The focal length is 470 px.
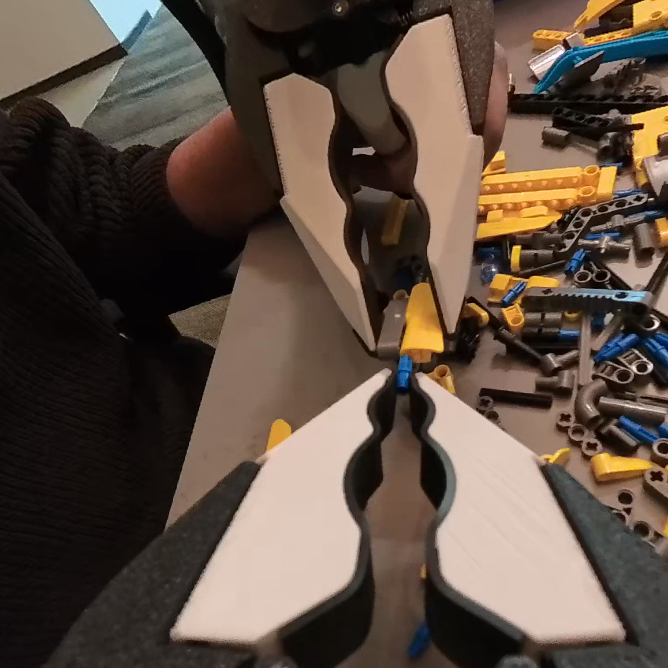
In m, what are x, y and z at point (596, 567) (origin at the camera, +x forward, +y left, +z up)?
(0.063, -0.041, -0.037)

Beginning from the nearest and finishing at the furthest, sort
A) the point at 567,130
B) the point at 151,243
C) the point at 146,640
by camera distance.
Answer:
1. the point at 146,640
2. the point at 567,130
3. the point at 151,243

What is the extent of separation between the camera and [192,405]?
40.2cm

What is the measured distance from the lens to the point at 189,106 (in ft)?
9.40

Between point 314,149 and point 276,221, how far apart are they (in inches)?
7.34

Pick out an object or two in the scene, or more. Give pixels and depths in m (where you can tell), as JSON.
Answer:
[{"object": "short blue pin", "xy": [403, 366]}, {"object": "dark sleeve", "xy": [88, 174], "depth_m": 0.397}]

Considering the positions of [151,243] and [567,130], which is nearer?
[567,130]

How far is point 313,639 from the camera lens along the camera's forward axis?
0.199 feet

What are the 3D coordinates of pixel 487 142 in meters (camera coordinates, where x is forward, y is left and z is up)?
(0.197, -0.064, 0.074)

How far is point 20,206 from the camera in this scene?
314 mm

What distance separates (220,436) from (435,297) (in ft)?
0.49

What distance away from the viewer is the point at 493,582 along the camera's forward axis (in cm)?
6.3

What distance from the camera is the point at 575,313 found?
0.663 feet

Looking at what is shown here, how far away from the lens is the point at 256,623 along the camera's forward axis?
6.1cm

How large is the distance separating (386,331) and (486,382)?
6.6 cm

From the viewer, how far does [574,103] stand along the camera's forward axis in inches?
11.32

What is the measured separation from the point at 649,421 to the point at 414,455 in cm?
9.5
